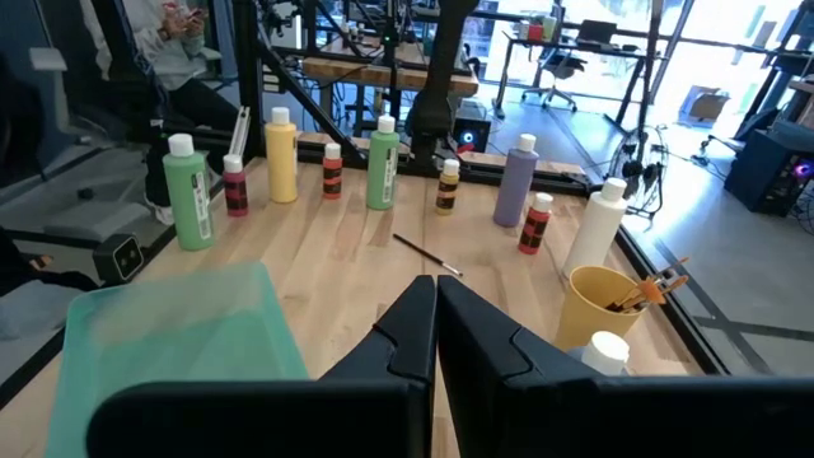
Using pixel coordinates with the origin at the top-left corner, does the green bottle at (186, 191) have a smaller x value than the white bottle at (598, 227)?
yes
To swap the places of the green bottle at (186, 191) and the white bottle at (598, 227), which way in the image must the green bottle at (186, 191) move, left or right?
right
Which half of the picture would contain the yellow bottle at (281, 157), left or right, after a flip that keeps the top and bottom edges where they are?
right
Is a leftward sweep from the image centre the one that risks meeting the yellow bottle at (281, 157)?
yes
